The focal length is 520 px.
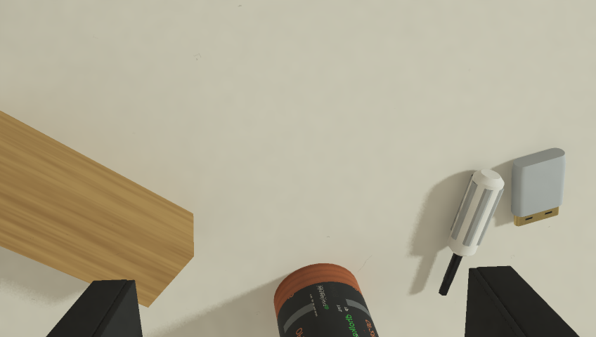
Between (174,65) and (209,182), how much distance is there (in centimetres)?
6.1

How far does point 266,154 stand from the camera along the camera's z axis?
0.824 feet

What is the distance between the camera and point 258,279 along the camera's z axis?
29.2 centimetres

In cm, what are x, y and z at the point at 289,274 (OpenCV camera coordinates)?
(-0.5, 6.0, 29.4)

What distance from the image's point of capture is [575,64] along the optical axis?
255 mm

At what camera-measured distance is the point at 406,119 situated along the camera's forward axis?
0.255 m

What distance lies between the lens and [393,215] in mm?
285

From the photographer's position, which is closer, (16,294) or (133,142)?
(133,142)

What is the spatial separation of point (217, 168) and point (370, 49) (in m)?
0.090

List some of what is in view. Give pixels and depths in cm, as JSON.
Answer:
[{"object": "screwdriver", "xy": [472, 220], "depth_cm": 27.6}, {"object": "plug", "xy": [538, 186], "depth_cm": 28.0}, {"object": "block", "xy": [86, 215], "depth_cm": 21.3}]

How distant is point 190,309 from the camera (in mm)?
295

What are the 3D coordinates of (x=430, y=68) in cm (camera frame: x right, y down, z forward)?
(6.2, -4.7, 24.3)

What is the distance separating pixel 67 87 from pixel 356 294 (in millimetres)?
176

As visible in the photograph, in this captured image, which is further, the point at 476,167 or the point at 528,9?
the point at 476,167

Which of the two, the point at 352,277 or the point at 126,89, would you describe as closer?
the point at 126,89

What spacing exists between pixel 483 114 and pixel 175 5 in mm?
156

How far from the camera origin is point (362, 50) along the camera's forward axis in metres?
0.232

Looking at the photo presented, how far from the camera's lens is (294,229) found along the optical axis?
0.911 ft
